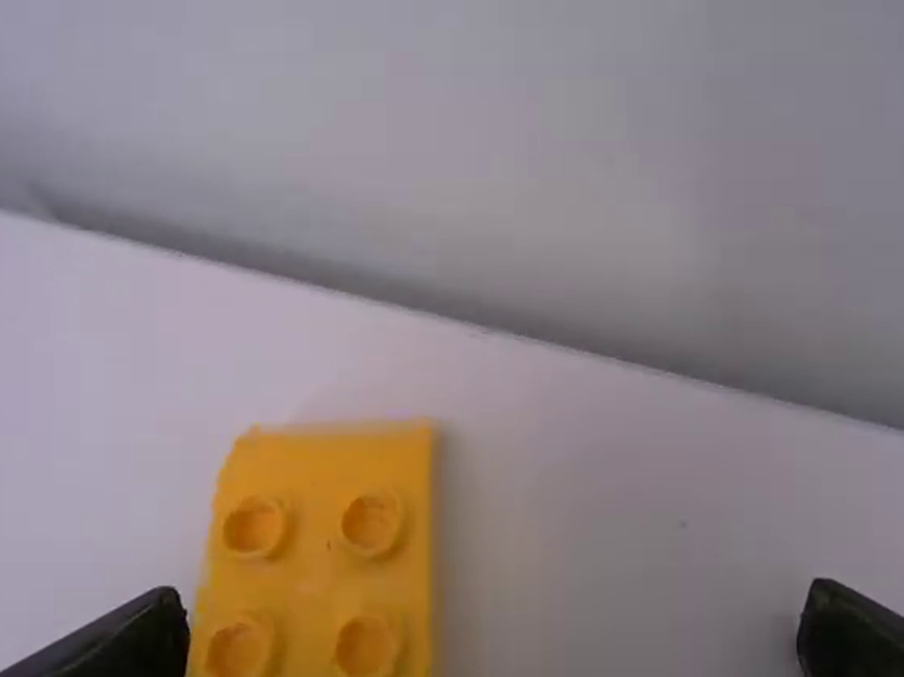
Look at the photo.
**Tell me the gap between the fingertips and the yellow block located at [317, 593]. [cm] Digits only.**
2.7

